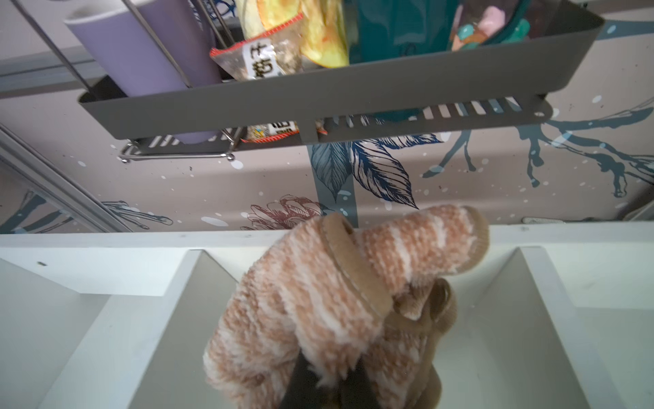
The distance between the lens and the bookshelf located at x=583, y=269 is 13 cm.
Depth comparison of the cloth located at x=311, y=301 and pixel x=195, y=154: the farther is pixel x=195, y=154.
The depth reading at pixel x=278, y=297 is 8 cm.
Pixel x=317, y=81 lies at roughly 17 cm from the camera.
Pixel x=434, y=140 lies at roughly 42 cm from the camera.
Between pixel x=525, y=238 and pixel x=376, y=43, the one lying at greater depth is pixel x=376, y=43.
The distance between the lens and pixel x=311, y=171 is 48 cm.
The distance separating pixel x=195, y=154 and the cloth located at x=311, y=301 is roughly 21 cm.
